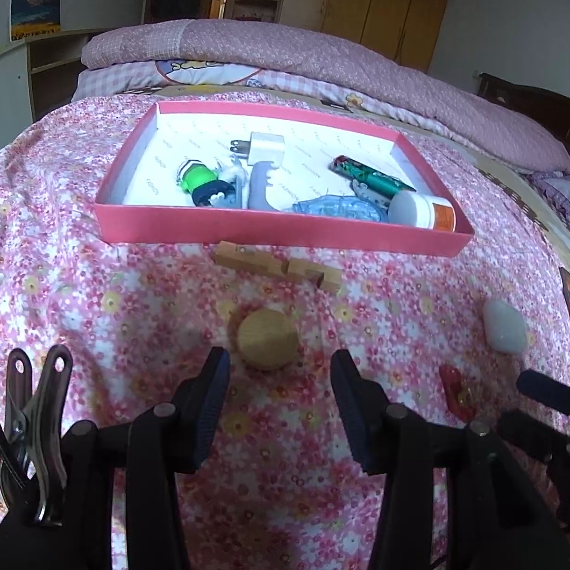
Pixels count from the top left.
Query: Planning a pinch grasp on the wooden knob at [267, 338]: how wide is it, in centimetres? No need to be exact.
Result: Close to 3 cm.
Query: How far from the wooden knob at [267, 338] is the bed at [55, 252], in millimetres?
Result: Roughly 153 mm in a straight line.
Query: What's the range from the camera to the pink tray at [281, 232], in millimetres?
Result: 174 mm, roughly.
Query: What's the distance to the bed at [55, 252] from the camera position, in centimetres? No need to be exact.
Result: Roughly 15 cm from the viewpoint.
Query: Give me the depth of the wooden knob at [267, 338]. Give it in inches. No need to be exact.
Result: Looks like 6 in.
